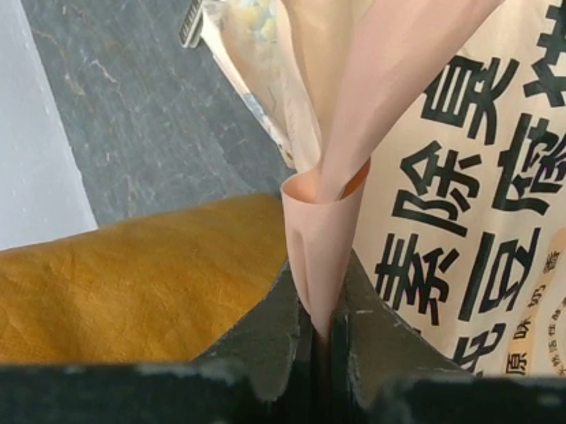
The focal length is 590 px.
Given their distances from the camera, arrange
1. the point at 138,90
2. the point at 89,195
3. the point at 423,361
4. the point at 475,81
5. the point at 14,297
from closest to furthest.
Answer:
the point at 423,361 → the point at 475,81 → the point at 14,297 → the point at 138,90 → the point at 89,195

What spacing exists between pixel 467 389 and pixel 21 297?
19.2cm

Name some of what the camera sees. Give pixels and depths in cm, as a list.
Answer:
- printed litter bag (509, 169): 14.8 cm

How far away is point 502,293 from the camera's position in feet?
0.526

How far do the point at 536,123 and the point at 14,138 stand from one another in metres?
0.613

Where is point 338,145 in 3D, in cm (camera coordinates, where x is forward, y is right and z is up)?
(9.4, 0.9, 1.1)

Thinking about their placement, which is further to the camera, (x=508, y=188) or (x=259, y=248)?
(x=259, y=248)

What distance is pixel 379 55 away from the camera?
0.086 metres

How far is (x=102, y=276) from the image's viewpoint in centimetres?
22.5

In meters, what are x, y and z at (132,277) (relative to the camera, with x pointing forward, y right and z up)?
(0.230, -0.056, -0.025)

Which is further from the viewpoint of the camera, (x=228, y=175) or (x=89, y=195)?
(x=89, y=195)

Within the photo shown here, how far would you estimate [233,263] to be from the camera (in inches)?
10.47

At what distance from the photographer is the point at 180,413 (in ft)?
0.110

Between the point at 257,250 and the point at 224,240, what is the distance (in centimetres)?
1.7

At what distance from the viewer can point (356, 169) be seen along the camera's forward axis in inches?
3.77

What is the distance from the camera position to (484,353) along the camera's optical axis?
0.164 m

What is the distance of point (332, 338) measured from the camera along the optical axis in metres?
0.090

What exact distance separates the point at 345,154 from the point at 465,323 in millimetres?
84
